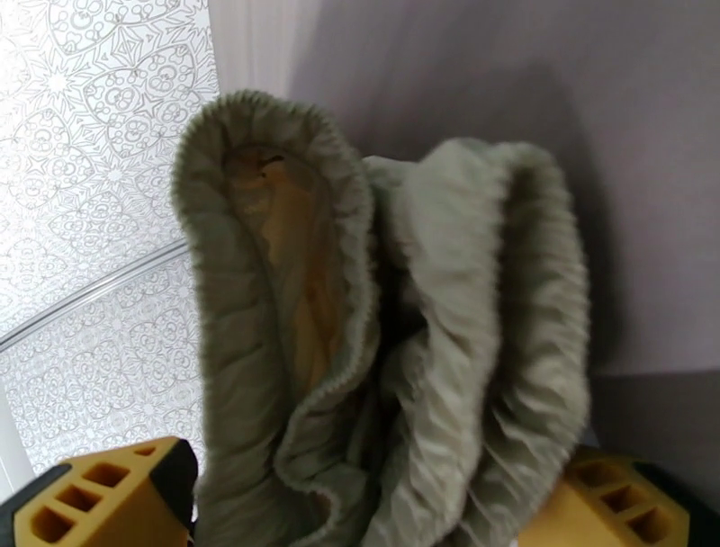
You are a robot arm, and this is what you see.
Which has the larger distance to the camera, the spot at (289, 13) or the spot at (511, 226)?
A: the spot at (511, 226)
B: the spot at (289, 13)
B
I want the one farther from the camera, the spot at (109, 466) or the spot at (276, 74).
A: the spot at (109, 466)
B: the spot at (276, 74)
B
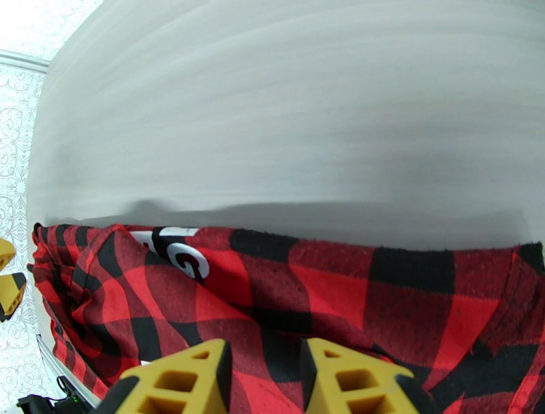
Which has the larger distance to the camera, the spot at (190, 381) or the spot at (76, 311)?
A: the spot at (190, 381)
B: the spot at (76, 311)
B
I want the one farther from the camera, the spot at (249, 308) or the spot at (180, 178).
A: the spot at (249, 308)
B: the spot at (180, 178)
B
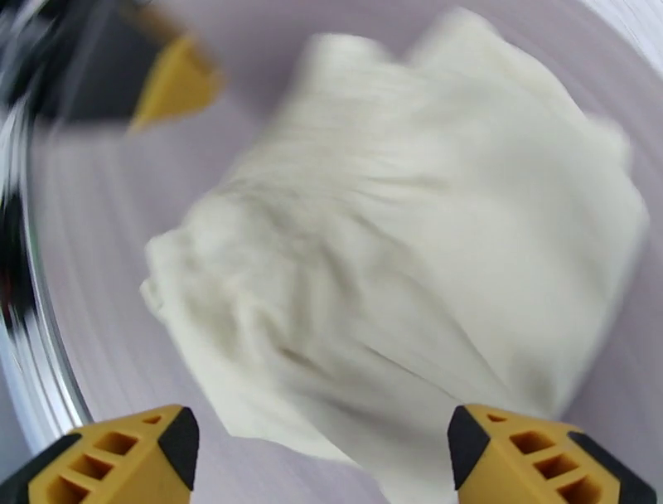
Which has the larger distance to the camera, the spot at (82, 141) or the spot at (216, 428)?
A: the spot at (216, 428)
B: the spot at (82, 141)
B
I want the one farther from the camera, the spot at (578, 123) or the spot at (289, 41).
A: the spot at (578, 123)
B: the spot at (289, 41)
B
